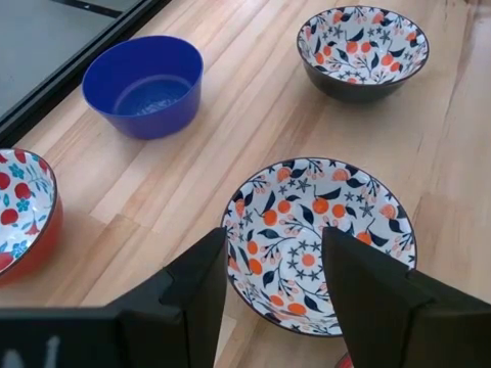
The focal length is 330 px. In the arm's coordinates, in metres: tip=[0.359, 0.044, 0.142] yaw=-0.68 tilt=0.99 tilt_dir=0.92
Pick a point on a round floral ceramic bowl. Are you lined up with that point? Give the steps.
Round floral ceramic bowl: pixel (307, 194)
Going straight down, the gripper lands at: (274, 320)
Offset right in the picture ≈ 0.029 m
Offset up in the picture ≈ 0.097 m
Picture right, in the arm's axes = (cos(yaw), sin(yaw)) = (cos(-0.68), sin(-0.68)) = (0.778, -0.629)
Picture up, in the arm's axes = (-sin(yaw), cos(yaw)) = (0.629, 0.778)
Move = offset right * picture right + offset up * picture up = 0.029 * (0.778, -0.629) + 0.097 * (0.629, 0.778) = (0.084, 0.057) m
Target = tip + move = (0.359, 0.044) + (0.084, 0.057) = (0.443, 0.101) m
Distance to move = sqrt(0.084^2 + 0.057^2) = 0.102 m
Lined up (within 0.02 m)? 0.102 >= 0.02, so no
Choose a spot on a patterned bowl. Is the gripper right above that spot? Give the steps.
Patterned bowl: pixel (361, 44)
Going straight down, the gripper lands at: (274, 320)
Offset right in the picture ≈ 0.108 m
Offset up in the picture ≈ 0.285 m
Picture right, in the arm's axes = (cos(yaw), sin(yaw)) = (cos(-0.68), sin(-0.68)) = (0.778, -0.629)
Picture up, in the arm's axes = (-sin(yaw), cos(yaw)) = (0.629, 0.778)
Move = offset right * picture right + offset up * picture up = 0.108 * (0.778, -0.629) + 0.285 * (0.629, 0.778) = (0.263, 0.154) m
Target = tip + move = (0.359, 0.044) + (0.263, 0.154) = (0.622, 0.198) m
Distance to move = sqrt(0.263^2 + 0.154^2) = 0.305 m
Lined up (within 0.02 m)? 0.305 >= 0.02, so no
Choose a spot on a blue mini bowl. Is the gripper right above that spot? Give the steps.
Blue mini bowl: pixel (143, 77)
Going straight down, the gripper lands at: (274, 320)
Offset right in the picture ≈ -0.134 m
Offset up in the picture ≈ 0.272 m
Picture right, in the arm's axes = (cos(yaw), sin(yaw)) = (cos(-0.68), sin(-0.68)) = (0.778, -0.629)
Picture up, in the arm's axes = (-sin(yaw), cos(yaw)) = (0.629, 0.778)
Move = offset right * picture right + offset up * picture up = -0.134 * (0.778, -0.629) + 0.272 * (0.629, 0.778) = (0.067, 0.296) m
Target = tip + move = (0.359, 0.044) + (0.067, 0.296) = (0.426, 0.340) m
Distance to move = sqrt(0.067^2 + 0.296^2) = 0.303 m
Lined up (within 0.02 m)? 0.303 >= 0.02, so no
